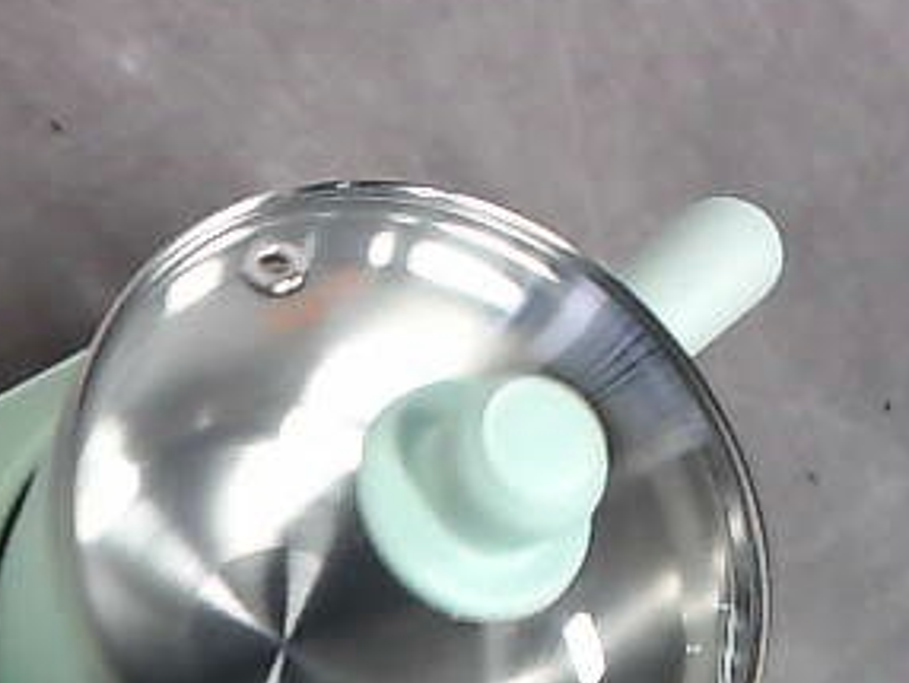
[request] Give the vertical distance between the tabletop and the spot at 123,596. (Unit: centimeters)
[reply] 14.0 cm
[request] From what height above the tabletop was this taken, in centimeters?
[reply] 39.2 cm
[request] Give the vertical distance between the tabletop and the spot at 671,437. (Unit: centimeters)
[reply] 14.6 cm
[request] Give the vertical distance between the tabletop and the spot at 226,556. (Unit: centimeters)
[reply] 13.4 cm
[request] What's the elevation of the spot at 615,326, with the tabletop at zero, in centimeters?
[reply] 14.7 cm
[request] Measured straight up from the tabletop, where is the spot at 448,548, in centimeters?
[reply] 16.5 cm
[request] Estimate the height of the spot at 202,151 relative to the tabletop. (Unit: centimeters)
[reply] 0.0 cm
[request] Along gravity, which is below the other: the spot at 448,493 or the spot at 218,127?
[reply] the spot at 218,127
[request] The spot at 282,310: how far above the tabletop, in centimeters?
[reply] 14.7 cm
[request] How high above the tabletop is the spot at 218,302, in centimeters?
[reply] 14.8 cm
